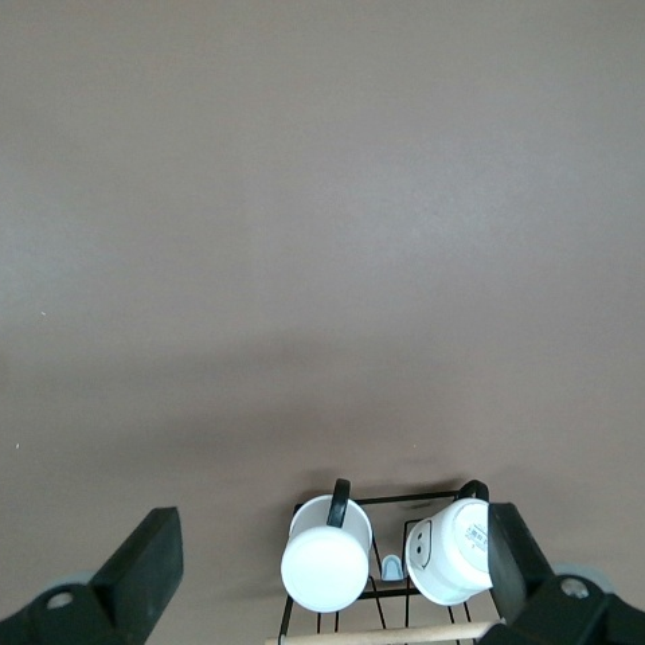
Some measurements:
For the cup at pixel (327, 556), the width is 81 mm.
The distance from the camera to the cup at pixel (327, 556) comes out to 507 mm.
